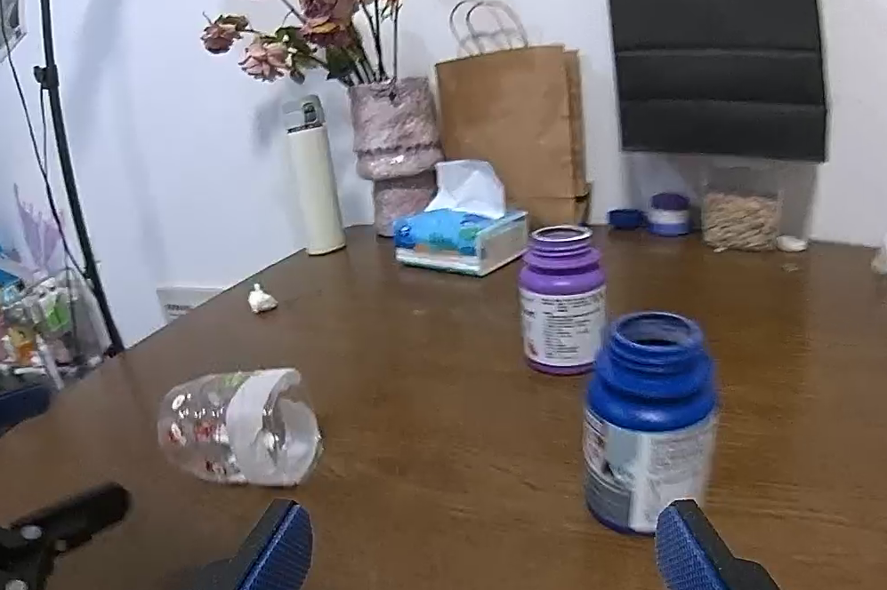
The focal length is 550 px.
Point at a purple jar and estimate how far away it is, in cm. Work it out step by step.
Pixel: (563, 309)
Endpoints: (519, 299), (605, 299)
Apparent size = 605 - 519 = 86 px
Actual size ≈ 6.0 cm
Distance = focal length × actual size / apparent size = 550 × 6.0 / 86 = 38.4 cm
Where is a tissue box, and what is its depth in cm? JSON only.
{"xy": [462, 238], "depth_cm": 58.9}
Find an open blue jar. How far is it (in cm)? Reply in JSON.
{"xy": [649, 420], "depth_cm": 22.0}
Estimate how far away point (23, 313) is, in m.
1.363
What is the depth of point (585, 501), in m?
0.278
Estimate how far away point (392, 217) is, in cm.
78.2
